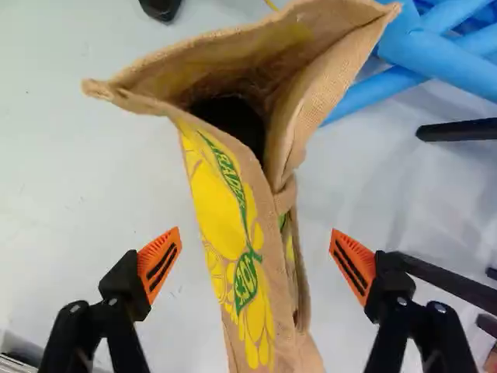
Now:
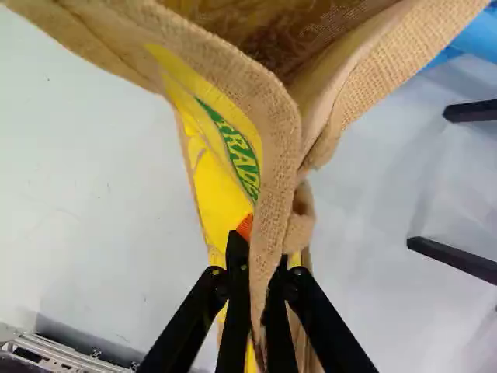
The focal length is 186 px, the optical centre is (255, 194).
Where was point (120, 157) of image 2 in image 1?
[98, 172]
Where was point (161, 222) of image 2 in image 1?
[138, 238]
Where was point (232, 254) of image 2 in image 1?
moved
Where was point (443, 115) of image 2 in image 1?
[416, 135]
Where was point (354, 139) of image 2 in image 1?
[332, 157]
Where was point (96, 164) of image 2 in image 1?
[73, 178]
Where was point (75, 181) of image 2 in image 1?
[50, 195]
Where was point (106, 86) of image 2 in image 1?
[87, 102]
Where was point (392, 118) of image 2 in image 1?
[367, 137]
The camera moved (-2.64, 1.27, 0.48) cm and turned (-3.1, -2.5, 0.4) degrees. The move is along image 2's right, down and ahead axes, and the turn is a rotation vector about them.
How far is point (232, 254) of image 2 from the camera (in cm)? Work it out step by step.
Same point in image 1: it moved, so can't triangulate
Estimated depth: about 14.0 cm
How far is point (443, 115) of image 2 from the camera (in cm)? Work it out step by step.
Same point in image 1: (416, 135)
Lens distortion: too large to triangulate
Estimated depth: about 46.0 cm
